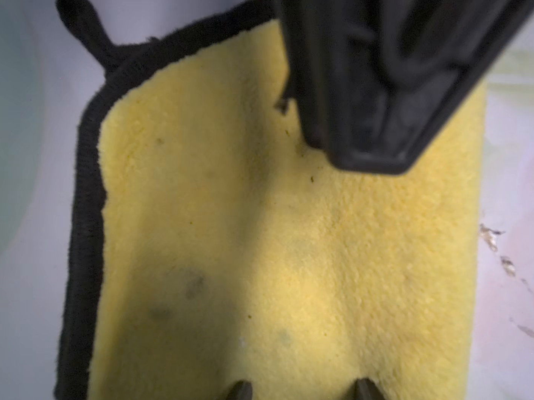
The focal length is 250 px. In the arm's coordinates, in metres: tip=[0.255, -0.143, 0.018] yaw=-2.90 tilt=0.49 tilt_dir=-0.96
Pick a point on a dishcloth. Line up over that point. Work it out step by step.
Dishcloth: pixel (281, 253)
Where the gripper would land: (305, 379)
Offset right in the picture ≈ -0.008 m
Offset up in the picture ≈ 0.044 m
Picture right, in the arm's axes = (cos(yaw), sin(yaw)) = (cos(-2.90), sin(-2.90)) = (-0.971, -0.239)
Picture up, in the arm's axes = (-sin(yaw), cos(yaw)) = (0.239, -0.971)
Move = offset right × picture right + offset up × picture up = -0.008 × (-0.971, -0.239) + 0.044 × (0.239, -0.971) = (0.018, -0.041) m
Target = tip + move = (0.255, -0.143) + (0.018, -0.041) = (0.273, -0.184) m
Length of the move = √(0.018² + (-0.041)²) = 0.045 m
Lined up to begin with (within 0.02 m)? 0.045 ≥ 0.02, so no
